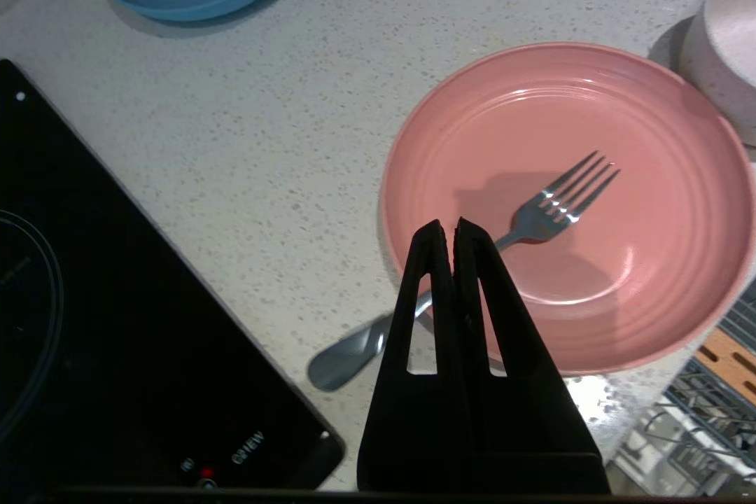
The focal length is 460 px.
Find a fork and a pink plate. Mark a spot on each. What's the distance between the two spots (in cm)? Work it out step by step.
Fork: pixel (558, 203), depth ≈ 27.0 cm
Pink plate: pixel (664, 281), depth ≈ 24.7 cm
Gap in the image plane ≈ 6.8 cm
Depth gap = 27.0 - 24.7 = 2.3 cm
Straight-line distance = √(gap in the image plane² + depth gap²) = √(6.8² + 2.3²) = 7.2 cm
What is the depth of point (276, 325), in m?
0.282
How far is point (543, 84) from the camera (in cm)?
29.3
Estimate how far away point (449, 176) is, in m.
0.286
